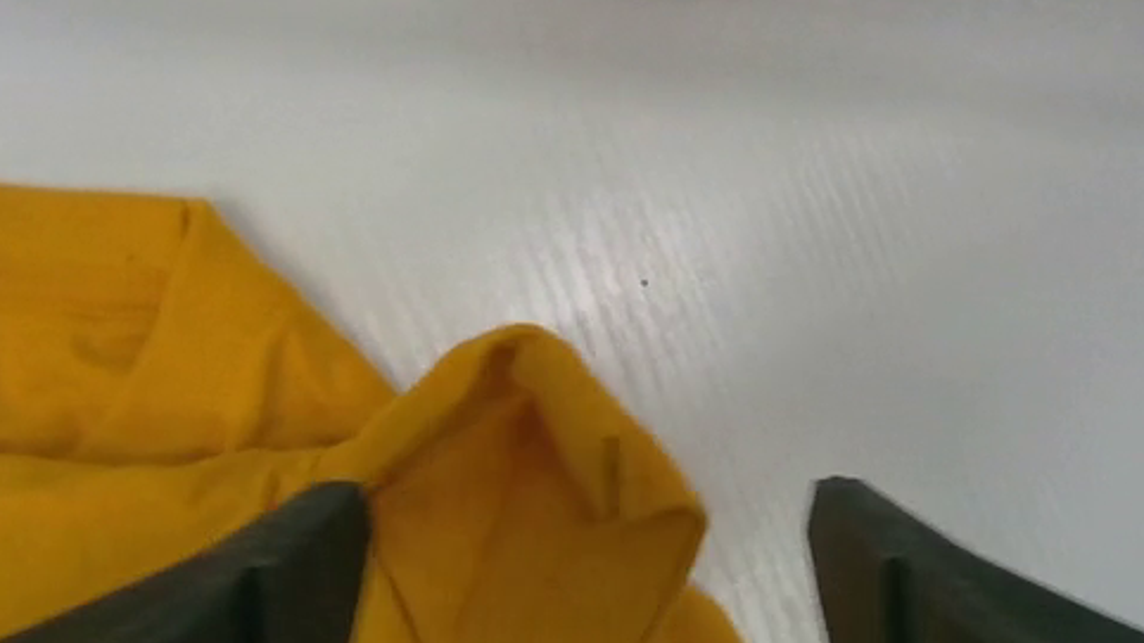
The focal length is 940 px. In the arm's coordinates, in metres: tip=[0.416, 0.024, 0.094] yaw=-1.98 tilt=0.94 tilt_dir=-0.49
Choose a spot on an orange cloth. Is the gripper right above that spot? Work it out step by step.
Orange cloth: pixel (93, 387)
Spot straight below the gripper: (570, 491)
Offset right in the picture ~ -0.104 m
Offset up in the picture ~ 0.024 m
Picture right, in the arm's axes = (cos(yaw), sin(yaw)) = (cos(-1.98), sin(-1.98)) = (-0.398, -0.917)
Picture up, in the arm's axes = (-sin(yaw), cos(yaw)) = (0.917, -0.398)
Move = offset right * picture right + offset up * picture up = -0.104 * (-0.398, -0.917) + 0.024 * (0.917, -0.398) = (0.063, 0.086) m
Goal = tip + move = (0.416, 0.024) + (0.063, 0.086) = (0.479, 0.110) m
Length of the move = sqrt(0.063**2 + 0.086**2) = 0.107 m
Lined up (within 0.02 m)? 0.107 >= 0.02, so no
